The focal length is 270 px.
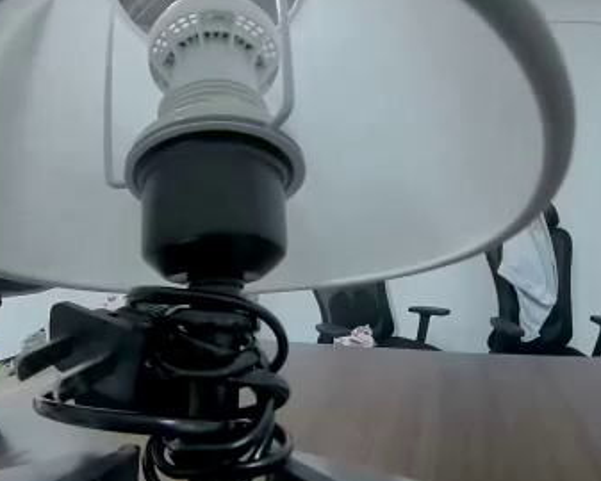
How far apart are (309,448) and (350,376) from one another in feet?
0.654

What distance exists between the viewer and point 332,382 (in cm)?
42.4

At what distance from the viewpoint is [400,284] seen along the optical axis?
67.34 inches

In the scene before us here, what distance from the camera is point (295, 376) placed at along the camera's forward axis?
0.448 m

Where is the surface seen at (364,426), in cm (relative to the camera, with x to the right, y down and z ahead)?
(9.4, 21.9, 29.4)

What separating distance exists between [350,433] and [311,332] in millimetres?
1731

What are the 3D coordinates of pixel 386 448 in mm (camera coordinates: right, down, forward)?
(111, 215, 251)

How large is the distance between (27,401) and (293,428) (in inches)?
22.12

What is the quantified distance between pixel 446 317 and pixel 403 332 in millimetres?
269

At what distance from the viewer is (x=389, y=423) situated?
300 mm

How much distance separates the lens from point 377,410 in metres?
0.330

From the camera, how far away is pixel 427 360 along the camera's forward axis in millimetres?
488

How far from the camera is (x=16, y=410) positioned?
0.838 feet

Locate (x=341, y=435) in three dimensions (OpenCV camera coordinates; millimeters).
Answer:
(64, 223, 278)

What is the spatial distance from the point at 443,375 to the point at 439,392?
6.3cm

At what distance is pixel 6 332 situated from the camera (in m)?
2.333

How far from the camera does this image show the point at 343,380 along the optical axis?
0.428 meters

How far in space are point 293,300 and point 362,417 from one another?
1.735 metres
